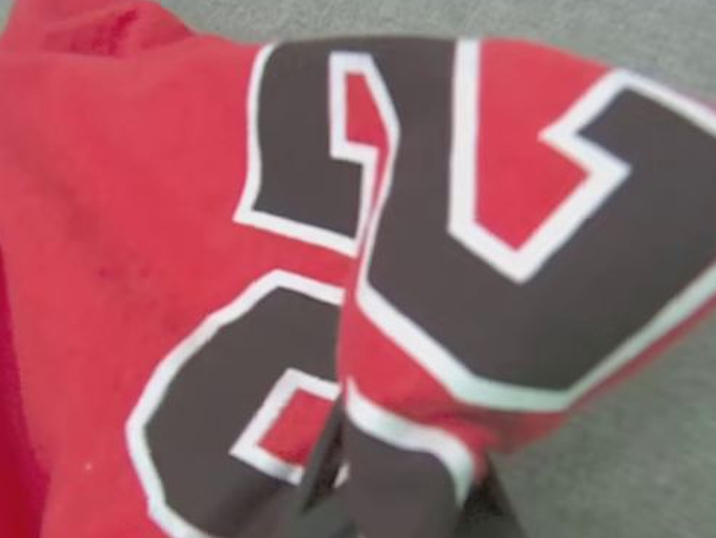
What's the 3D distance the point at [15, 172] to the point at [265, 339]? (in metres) 0.070 m.
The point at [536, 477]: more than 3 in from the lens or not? Yep.
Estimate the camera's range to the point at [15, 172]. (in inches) 5.7 in.
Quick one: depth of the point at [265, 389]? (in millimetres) 103 mm.
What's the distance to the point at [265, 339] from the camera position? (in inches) 4.3 in.
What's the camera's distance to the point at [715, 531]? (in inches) 5.0 in.
